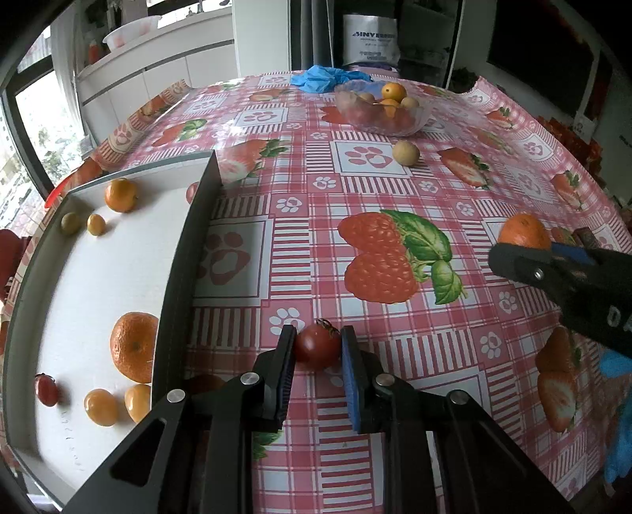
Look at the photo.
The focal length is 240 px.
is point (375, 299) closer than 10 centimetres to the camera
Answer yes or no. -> no
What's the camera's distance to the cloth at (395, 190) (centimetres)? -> about 19.8 centimetres
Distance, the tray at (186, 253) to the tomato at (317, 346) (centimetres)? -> about 9.2 centimetres
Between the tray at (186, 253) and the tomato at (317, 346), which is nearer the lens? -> the tomato
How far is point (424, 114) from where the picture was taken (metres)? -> about 0.237 metres
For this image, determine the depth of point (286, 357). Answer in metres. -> about 0.093 metres
